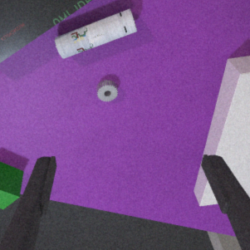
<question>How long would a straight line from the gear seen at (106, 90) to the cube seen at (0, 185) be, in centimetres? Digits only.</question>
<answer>16.9</answer>
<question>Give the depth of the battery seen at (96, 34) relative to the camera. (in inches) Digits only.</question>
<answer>7.9</answer>
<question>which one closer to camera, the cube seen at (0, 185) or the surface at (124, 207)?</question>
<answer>cube seen at (0, 185)</answer>
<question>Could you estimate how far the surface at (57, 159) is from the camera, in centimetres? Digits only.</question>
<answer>32.9</answer>
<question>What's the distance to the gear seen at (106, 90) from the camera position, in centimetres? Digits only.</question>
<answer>26.3</answer>
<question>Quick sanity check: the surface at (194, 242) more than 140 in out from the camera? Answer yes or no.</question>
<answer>no</answer>
